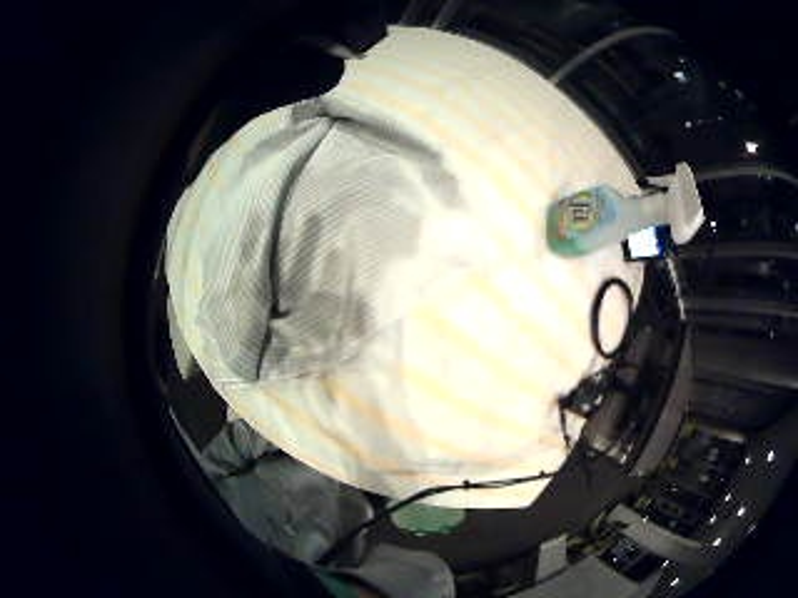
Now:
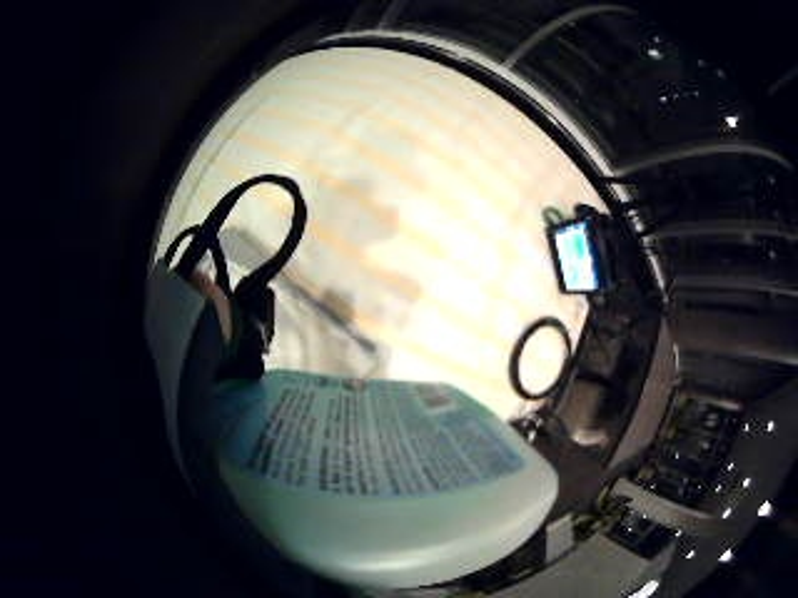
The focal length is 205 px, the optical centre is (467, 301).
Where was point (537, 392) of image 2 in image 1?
[607, 351]
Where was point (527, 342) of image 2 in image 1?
[605, 294]
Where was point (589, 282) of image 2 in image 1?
[651, 249]
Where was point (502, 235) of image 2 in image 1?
hidden
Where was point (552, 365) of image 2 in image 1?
[618, 326]
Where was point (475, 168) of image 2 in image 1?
[567, 147]
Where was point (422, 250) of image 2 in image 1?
[540, 188]
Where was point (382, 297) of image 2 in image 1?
[510, 212]
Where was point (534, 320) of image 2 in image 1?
[609, 276]
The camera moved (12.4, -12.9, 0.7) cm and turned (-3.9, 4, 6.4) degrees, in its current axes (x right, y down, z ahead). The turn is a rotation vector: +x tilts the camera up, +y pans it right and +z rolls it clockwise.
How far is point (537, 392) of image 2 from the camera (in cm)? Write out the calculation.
Same point in image 1: (607, 351)
Lens distortion: too large to triangulate
Depth ≈ 34.9 cm
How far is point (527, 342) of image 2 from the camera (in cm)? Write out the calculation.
Same point in image 1: (605, 294)
Lens distortion: too large to triangulate
Depth ≈ 32.6 cm
